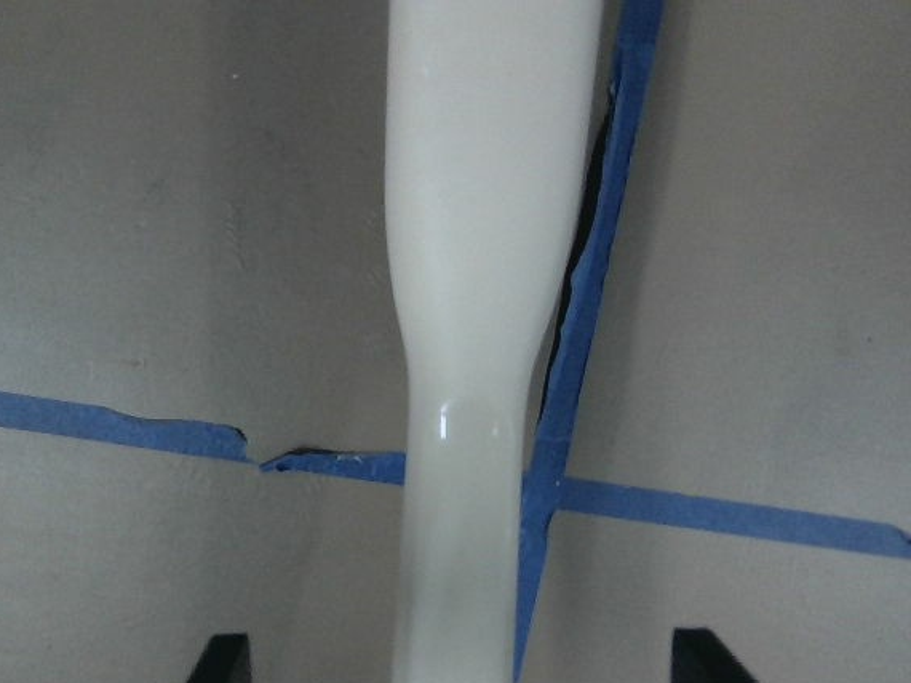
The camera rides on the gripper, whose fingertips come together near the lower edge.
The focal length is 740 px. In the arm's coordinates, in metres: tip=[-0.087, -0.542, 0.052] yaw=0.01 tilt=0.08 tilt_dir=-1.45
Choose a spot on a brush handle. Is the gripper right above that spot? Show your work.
Brush handle: pixel (489, 75)
Going straight down, the gripper lands at: (459, 656)
Error right in the picture ≈ 0.006 m
Error up in the picture ≈ 0.117 m
Picture right, in the arm's axes = (cos(yaw), sin(yaw)) = (cos(0.01), sin(0.01)) = (1.000, 0.010)
Picture up, in the arm's axes = (-sin(yaw), cos(yaw)) = (-0.010, 1.000)
Move = error right * picture right + error up * picture up = 0.006 * (1.000, 0.010) + 0.117 * (-0.010, 1.000) = (0.005, 0.117) m
New position = tip + move = (-0.087, -0.542) + (0.005, 0.117) = (-0.082, -0.425) m
Distance to move = sqrt(0.005^2 + 0.117^2) = 0.117 m
Lined up (within 0.02 m)? 0.117 >= 0.02, so no
